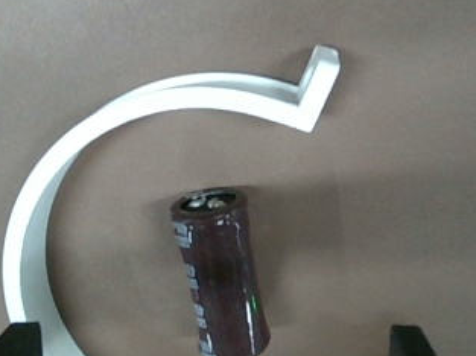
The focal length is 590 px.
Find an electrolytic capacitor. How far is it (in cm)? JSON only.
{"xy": [219, 279], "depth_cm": 21.5}
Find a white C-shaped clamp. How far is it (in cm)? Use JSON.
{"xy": [43, 236], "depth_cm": 24.0}
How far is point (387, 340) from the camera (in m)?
0.248
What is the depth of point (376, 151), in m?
0.227
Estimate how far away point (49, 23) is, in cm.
22.2
